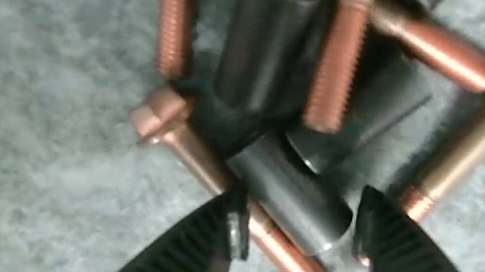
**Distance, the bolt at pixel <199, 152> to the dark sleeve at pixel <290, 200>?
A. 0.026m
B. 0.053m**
A

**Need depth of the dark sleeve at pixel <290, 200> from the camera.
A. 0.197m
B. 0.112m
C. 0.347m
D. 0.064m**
B

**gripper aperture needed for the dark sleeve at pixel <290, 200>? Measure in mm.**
15mm

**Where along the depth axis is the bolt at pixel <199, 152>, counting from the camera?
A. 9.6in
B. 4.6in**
B

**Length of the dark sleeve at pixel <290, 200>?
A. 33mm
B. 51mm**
A

